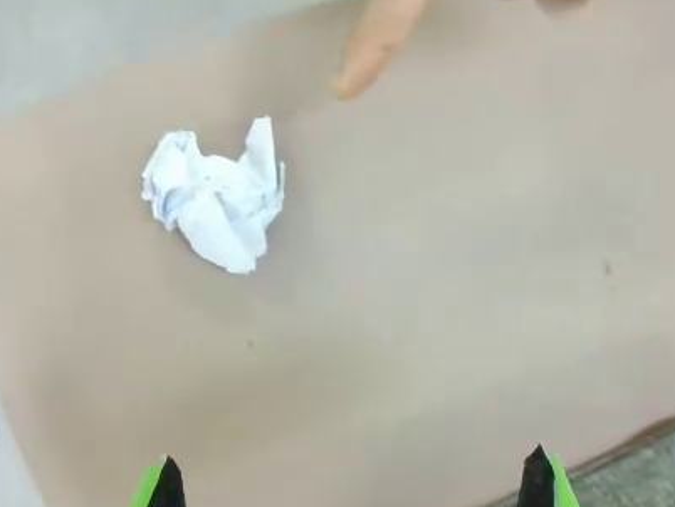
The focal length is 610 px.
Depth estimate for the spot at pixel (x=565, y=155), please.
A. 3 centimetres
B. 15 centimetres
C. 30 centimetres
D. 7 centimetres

C

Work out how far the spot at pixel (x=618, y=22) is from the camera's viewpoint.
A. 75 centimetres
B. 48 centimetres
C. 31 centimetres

C

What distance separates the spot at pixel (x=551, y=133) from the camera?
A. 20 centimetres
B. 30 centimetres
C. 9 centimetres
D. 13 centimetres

B

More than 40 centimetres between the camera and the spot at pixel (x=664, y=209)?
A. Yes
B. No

B

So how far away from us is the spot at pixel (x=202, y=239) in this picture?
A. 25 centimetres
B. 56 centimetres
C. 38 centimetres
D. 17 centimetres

A

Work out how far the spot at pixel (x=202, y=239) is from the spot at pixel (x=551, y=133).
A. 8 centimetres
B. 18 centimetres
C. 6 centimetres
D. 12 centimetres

B

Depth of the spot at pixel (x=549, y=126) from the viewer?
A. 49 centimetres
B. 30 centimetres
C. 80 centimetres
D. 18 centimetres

B

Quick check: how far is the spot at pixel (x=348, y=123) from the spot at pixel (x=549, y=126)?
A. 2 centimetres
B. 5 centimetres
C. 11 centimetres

C

